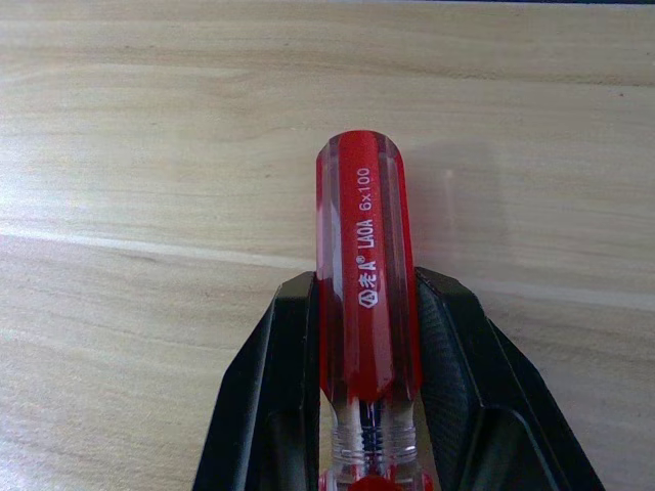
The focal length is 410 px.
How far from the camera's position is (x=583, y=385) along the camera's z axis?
0.316 ft

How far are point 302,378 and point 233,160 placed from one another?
9.3 centimetres

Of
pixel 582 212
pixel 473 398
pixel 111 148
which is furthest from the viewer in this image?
pixel 111 148

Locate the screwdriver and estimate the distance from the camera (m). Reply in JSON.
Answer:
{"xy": [365, 266], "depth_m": 0.086}

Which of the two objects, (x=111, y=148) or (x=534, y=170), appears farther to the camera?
(x=111, y=148)

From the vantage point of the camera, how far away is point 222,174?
5.28 inches

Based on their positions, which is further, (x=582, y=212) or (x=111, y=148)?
(x=111, y=148)

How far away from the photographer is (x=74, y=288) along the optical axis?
0.127 m

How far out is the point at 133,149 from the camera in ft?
0.476

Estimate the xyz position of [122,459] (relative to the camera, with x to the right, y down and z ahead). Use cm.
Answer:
(-5.3, 5.5, 10.4)

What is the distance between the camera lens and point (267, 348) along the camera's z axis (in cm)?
6.8

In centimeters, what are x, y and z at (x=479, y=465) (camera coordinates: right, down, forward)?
(2.5, 3.5, 6.5)

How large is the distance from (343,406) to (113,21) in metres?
0.188

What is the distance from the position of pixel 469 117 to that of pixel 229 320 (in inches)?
3.90

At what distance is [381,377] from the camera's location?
0.079m

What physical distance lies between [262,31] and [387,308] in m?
0.130

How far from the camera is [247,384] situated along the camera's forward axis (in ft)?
0.212

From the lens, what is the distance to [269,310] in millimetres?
79
